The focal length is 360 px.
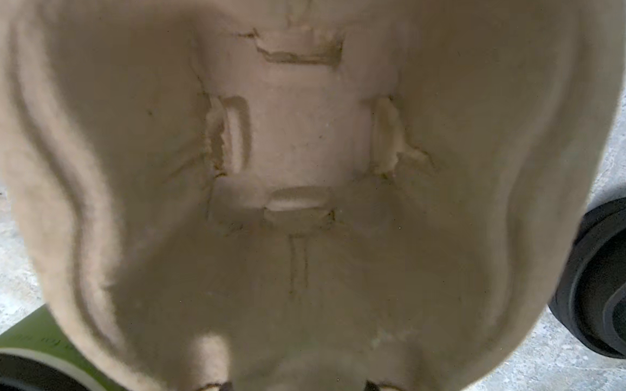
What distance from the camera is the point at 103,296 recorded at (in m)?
0.075

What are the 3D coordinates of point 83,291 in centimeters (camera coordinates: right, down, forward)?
(-4.7, 1.8, 7.3)

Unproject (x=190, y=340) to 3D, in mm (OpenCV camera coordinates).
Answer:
(-30, 34, 90)

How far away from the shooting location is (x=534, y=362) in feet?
0.815

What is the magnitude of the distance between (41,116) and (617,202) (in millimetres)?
266

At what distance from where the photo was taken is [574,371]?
0.251 metres

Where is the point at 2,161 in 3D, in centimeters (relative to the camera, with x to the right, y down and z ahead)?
(-5.2, -0.5, 6.0)

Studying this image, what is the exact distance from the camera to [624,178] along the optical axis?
0.212 metres

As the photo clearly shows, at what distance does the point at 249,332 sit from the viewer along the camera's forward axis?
0.301ft

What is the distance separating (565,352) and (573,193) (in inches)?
9.29

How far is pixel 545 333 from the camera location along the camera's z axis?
24.2 centimetres

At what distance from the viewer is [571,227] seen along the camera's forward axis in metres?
0.069

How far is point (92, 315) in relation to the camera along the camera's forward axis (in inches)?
2.95

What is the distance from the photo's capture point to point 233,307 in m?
0.097

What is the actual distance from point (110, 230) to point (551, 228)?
84 millimetres
